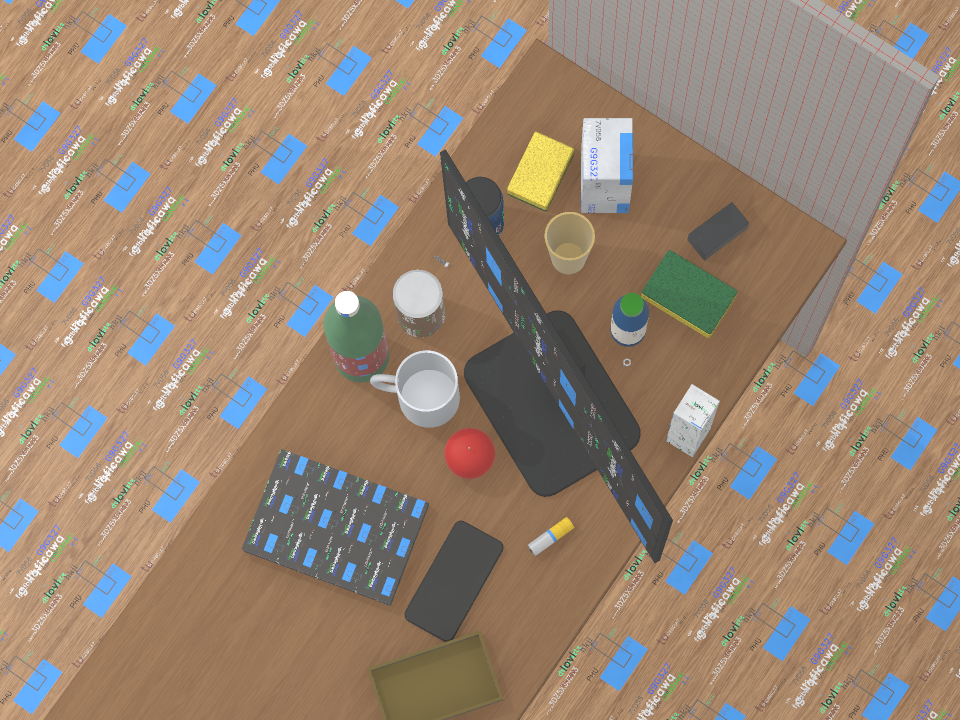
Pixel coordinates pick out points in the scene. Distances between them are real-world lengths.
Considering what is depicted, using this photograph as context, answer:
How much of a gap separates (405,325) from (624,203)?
342 mm

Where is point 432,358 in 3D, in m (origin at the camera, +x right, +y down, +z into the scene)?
(-0.063, -0.002, 3.544)

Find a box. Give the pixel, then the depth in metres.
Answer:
(718, 231), 3.621 metres

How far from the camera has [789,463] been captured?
14.662ft

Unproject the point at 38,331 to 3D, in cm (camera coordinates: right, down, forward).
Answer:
(-75.5, -4.9, 454.3)

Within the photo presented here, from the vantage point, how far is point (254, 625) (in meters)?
3.547

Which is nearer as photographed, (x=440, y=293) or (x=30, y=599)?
(x=440, y=293)

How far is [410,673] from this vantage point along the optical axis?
352.6cm

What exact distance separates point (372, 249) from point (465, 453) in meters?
1.094

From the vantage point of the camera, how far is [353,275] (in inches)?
179.31

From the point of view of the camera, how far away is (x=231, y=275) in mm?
4559

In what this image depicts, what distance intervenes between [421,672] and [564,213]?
0.640 meters

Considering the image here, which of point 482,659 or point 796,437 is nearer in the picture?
point 482,659

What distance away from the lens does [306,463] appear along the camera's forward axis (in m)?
3.573

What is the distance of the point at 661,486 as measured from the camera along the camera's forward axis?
11.738 feet

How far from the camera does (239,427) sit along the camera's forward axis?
14.764 ft

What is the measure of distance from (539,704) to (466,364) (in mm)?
968
